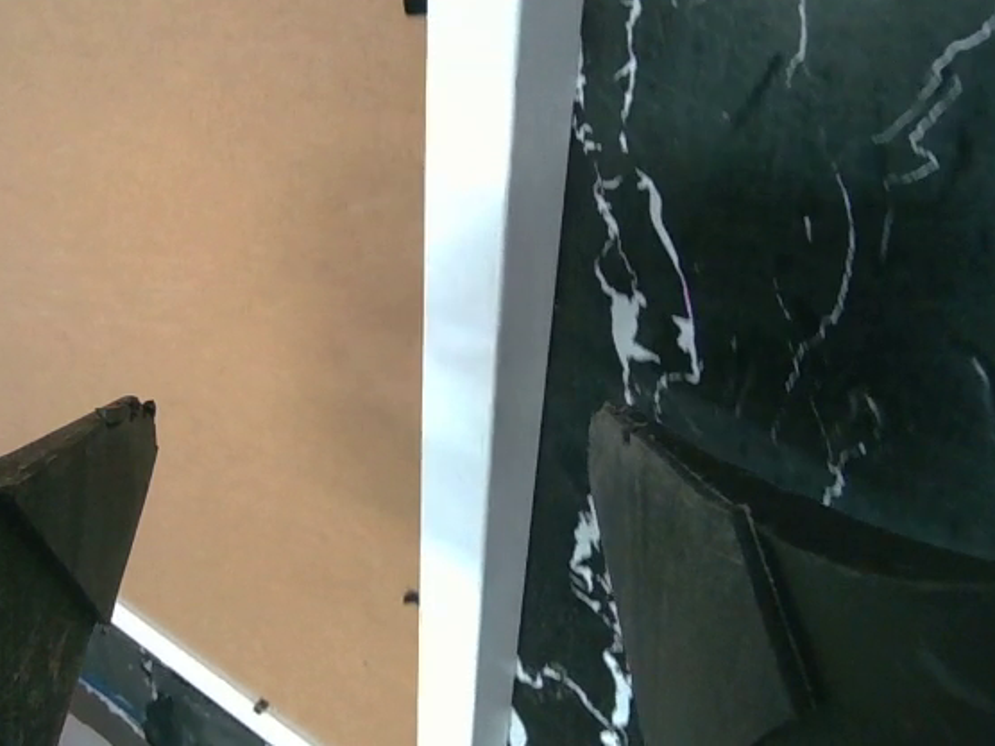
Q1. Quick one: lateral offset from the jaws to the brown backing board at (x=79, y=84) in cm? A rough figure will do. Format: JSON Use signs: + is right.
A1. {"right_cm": -8}

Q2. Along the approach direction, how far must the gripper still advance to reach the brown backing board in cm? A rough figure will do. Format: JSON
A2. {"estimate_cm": 10}

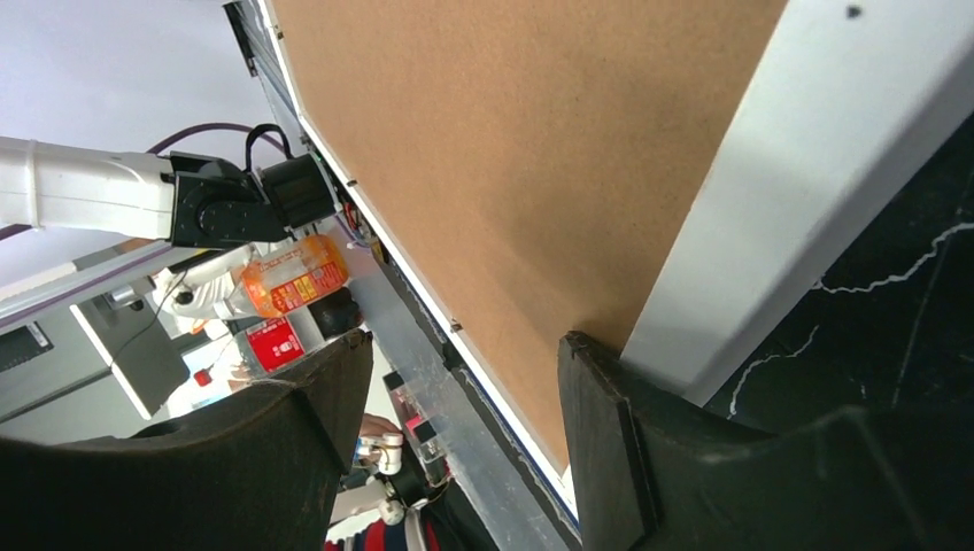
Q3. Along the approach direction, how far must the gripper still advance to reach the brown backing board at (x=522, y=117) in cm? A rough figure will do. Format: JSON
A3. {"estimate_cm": 3}

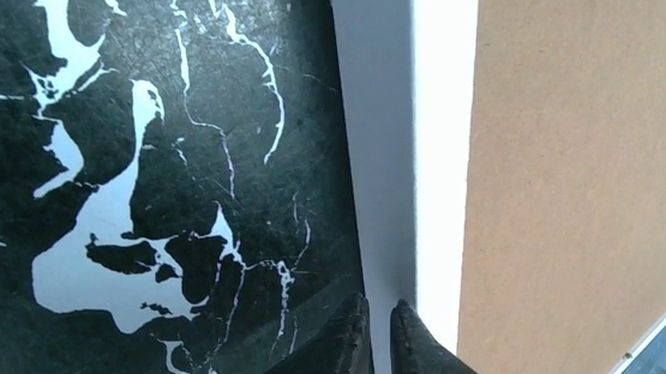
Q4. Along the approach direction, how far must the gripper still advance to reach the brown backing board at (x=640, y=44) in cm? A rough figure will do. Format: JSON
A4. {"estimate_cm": 8}

